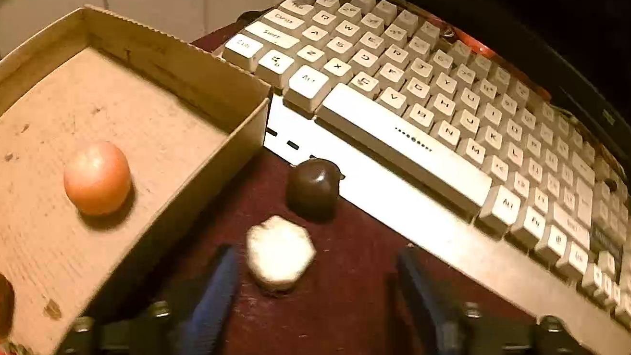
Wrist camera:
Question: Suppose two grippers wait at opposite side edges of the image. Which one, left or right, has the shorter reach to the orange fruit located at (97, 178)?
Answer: left

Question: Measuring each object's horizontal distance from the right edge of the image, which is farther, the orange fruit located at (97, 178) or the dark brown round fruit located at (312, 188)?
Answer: the orange fruit

